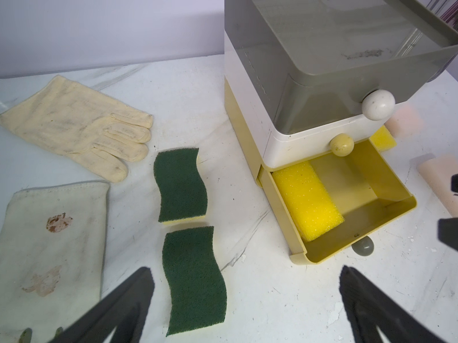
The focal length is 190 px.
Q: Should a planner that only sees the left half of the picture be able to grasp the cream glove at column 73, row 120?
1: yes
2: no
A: 1
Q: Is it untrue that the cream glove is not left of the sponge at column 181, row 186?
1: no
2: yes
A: 2
